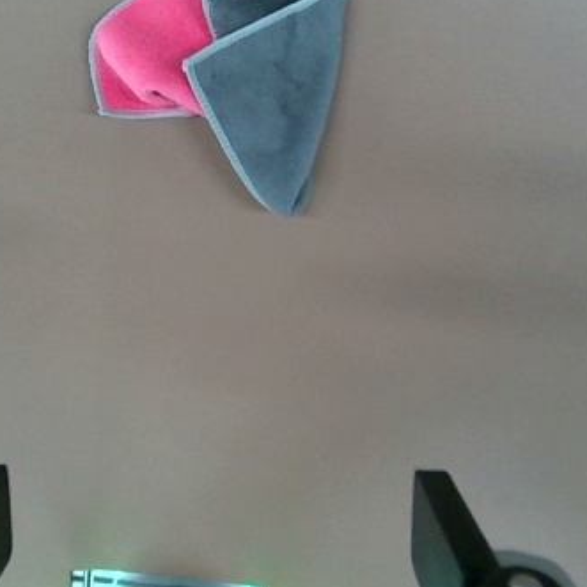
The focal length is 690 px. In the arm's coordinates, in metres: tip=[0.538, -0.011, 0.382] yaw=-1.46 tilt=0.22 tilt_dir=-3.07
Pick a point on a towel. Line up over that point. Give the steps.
Towel: pixel (220, 39)
Going straight down, the gripper lands at: (246, 154)
Error right in the picture ≈ -0.016 m
Error up in the picture ≈ 0.080 m
Picture right, in the arm's axes = (cos(yaw), sin(yaw)) = (cos(-1.46), sin(-1.46)) = (0.111, -0.994)
Picture up, in the arm's axes = (-sin(yaw), cos(yaw)) = (0.994, 0.111)
Move = error right · picture right + error up · picture up = -0.016 · (0.111, -0.994) + 0.080 · (0.994, 0.111) = (0.078, 0.025) m
Target = tip + move = (0.538, -0.011) + (0.078, 0.025) = (0.616, 0.014) m
Length of the move = √(0.078² + 0.025²) = 0.082 m
Lined up already (within 0.02 m)? 0.082 ≥ 0.02, so no
